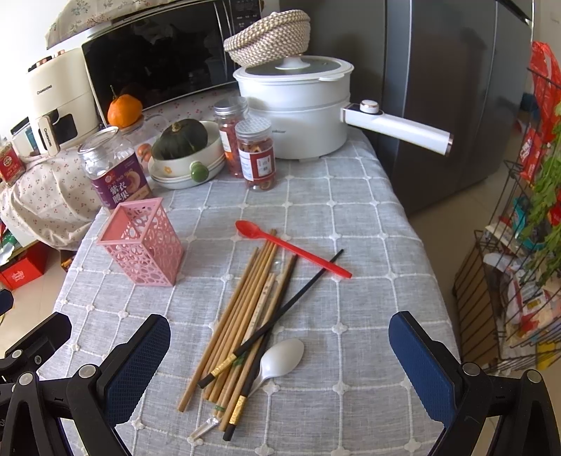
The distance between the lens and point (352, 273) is 32cm.
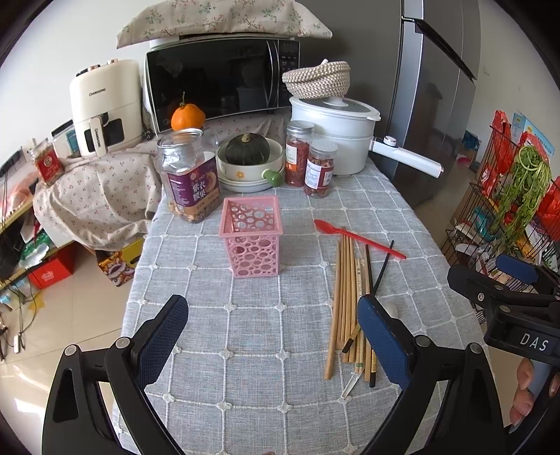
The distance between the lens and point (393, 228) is 41cm.
